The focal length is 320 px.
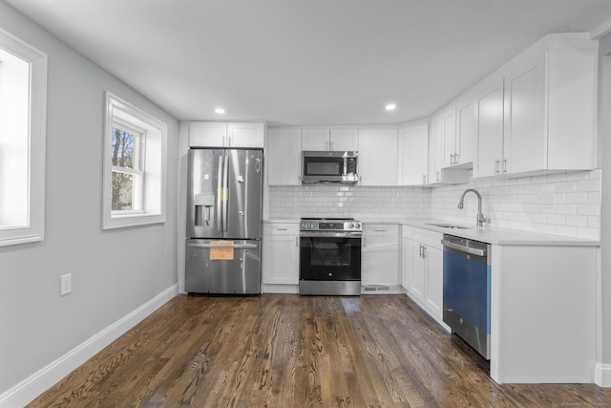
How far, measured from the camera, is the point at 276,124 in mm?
4148

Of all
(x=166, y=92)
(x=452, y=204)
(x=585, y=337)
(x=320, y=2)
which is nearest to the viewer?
(x=320, y=2)

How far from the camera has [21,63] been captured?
71.0 inches

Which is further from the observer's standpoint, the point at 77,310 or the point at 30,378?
the point at 77,310

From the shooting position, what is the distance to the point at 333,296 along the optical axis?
388 centimetres

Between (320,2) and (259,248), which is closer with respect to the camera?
(320,2)

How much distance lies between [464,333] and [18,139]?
10.6 feet

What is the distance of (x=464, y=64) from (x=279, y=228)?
2.60 meters

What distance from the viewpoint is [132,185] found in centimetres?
330

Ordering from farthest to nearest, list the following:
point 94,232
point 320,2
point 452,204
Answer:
point 452,204
point 94,232
point 320,2

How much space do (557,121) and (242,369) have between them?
2642 mm

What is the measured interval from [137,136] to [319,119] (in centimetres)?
207

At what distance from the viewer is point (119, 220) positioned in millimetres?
2709

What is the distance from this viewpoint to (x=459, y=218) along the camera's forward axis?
369 cm

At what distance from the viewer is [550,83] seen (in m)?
2.04

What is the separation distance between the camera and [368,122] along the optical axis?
410 cm

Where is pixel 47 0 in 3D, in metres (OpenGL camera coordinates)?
(-1.36, 1.07, -1.66)

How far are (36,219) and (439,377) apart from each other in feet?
8.83

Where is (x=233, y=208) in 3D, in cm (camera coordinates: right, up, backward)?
(-87, -6, -383)

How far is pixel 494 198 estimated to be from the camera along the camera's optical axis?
10.1 feet

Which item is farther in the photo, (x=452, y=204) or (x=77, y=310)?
(x=452, y=204)

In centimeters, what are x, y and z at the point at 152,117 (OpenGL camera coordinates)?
(-158, 89, -325)

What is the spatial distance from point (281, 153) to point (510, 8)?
2938 millimetres
